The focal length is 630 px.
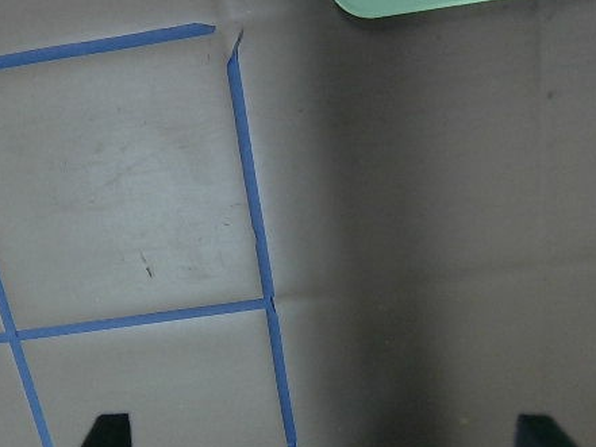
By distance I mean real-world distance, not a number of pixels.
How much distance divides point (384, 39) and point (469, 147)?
0.369 ft

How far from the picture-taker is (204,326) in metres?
0.569

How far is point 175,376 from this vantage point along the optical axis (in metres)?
0.586

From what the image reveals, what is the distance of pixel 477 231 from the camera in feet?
1.791

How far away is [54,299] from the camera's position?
0.556m

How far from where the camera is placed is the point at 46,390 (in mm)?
588

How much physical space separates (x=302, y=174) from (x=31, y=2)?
248 mm

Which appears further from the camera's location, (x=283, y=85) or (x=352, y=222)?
(x=352, y=222)

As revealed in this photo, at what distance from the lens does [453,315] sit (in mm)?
571

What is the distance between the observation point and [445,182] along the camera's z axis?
531 mm

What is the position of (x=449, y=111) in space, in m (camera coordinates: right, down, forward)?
(0.120, -0.089, 0.511)

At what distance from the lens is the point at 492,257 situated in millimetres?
554

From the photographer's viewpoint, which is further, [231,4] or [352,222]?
[352,222]

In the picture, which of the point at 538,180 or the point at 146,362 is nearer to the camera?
the point at 538,180

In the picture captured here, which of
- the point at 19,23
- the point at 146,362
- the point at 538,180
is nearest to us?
the point at 19,23

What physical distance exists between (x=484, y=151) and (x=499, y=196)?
4.1cm

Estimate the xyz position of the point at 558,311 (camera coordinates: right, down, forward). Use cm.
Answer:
(23.1, 7.8, 57.3)

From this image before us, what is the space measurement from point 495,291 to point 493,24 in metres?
0.225

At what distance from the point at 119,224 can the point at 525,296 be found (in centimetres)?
35.9

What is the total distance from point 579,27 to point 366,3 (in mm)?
163

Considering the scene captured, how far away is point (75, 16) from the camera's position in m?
0.475

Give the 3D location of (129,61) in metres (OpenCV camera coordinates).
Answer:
(-0.132, -0.127, 0.487)

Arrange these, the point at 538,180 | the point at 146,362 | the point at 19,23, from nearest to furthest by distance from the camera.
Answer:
the point at 19,23 < the point at 538,180 < the point at 146,362
